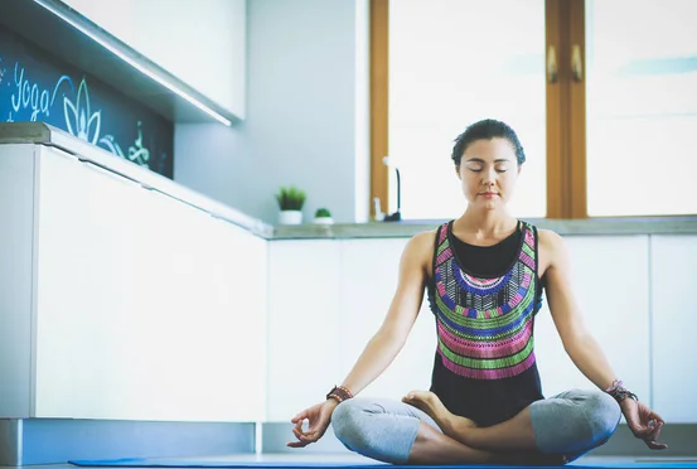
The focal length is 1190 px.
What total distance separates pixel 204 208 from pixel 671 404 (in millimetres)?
1838

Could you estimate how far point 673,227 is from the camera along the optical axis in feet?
14.4

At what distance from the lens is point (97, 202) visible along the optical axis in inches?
122

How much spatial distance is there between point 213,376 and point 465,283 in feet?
4.69

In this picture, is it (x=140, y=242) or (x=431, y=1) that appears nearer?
(x=140, y=242)

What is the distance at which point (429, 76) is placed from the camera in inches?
206

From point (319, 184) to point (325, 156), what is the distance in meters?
0.12

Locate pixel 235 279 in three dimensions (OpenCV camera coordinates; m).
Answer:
(-0.41, 0.16, 4.30)

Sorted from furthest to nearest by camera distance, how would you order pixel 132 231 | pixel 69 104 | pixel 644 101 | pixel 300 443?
pixel 644 101
pixel 69 104
pixel 132 231
pixel 300 443

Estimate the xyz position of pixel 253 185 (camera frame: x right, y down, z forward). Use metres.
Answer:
(-0.41, -0.21, 5.15)

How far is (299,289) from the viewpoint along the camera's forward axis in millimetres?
4672

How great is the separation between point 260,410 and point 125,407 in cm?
131

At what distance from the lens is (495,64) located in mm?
5184

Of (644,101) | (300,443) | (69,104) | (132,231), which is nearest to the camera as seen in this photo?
(300,443)

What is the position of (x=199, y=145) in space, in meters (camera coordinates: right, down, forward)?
(-0.65, -0.39, 5.20)

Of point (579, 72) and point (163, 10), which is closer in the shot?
point (163, 10)

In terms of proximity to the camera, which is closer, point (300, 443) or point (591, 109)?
point (300, 443)

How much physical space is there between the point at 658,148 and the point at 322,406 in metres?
2.88

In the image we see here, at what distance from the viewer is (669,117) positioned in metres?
4.98

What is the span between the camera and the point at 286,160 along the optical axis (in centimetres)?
513

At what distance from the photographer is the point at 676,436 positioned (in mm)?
4381

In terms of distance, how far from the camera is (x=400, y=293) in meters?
2.97

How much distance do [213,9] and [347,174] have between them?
2.93 ft
